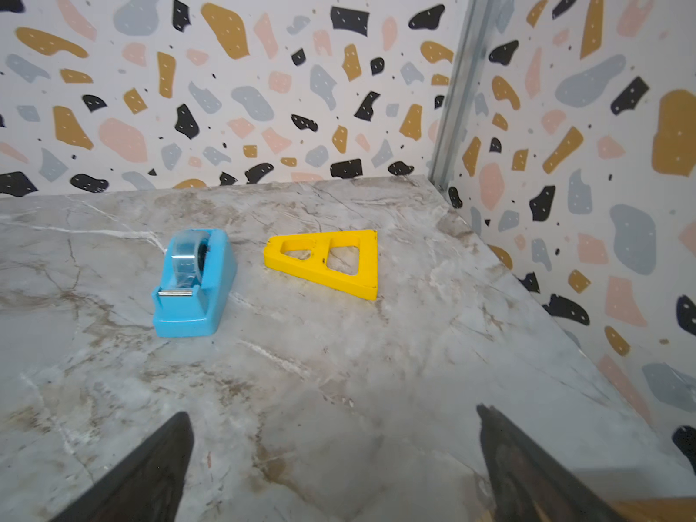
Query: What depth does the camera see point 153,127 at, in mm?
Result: 401 mm
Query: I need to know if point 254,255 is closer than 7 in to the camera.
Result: No
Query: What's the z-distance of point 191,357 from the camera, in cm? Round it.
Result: 23 cm
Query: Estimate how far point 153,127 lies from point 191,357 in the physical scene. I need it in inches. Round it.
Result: 13 in
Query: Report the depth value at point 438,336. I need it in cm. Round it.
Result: 27 cm
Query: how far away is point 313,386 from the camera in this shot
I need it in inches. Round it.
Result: 9 in
